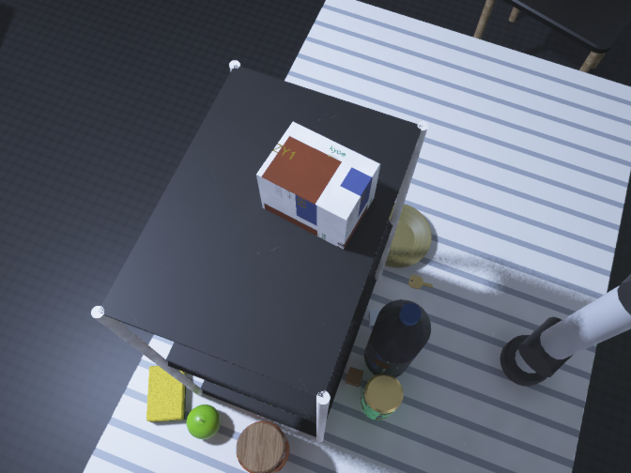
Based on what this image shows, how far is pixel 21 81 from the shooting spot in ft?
7.363

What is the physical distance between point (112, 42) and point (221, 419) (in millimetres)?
1774

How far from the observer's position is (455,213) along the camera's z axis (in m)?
1.241

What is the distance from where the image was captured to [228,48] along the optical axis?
2.311 metres

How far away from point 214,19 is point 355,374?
1787 mm

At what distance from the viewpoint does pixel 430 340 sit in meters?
1.132

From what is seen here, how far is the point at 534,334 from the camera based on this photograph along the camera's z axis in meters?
0.979

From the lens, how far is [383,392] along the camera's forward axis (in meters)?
0.974

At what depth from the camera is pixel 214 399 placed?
3.577 feet

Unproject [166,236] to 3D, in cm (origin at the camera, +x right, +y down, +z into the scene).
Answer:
(-15.7, 0.0, 62.2)

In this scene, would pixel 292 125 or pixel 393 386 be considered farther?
pixel 393 386

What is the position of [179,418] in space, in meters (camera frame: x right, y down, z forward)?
(-0.243, 0.327, 1.054)

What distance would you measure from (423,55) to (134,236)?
114.3cm

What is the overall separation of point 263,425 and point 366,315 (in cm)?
31.4

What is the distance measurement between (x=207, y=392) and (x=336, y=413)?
24.3cm

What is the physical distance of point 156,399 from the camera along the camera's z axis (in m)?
1.066

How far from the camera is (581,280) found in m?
1.180

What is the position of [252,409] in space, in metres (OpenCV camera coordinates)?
(-0.117, 0.320, 1.076)

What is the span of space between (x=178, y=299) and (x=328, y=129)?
0.842ft
